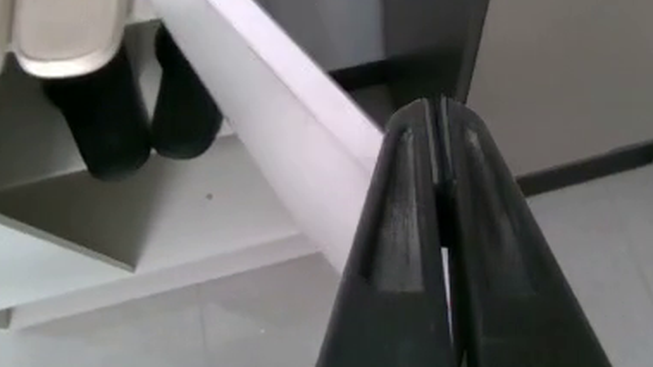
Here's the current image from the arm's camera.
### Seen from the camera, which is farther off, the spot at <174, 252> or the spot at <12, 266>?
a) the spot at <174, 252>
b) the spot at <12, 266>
a

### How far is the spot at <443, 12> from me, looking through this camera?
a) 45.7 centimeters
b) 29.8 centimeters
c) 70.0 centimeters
a

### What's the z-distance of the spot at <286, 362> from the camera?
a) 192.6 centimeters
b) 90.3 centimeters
b

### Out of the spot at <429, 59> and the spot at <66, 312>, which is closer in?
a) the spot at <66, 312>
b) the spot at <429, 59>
b

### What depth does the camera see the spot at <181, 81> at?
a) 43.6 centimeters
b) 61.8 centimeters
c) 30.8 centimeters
b

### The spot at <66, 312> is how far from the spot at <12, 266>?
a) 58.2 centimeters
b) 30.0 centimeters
b

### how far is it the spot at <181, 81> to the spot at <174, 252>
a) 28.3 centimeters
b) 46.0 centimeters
a

